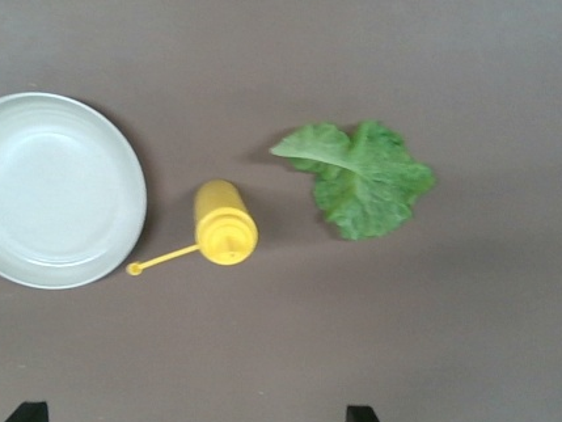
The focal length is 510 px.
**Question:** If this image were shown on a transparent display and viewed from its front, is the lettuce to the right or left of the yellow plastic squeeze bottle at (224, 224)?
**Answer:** right

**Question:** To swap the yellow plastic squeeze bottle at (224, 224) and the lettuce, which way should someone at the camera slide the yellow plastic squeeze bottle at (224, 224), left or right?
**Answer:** right

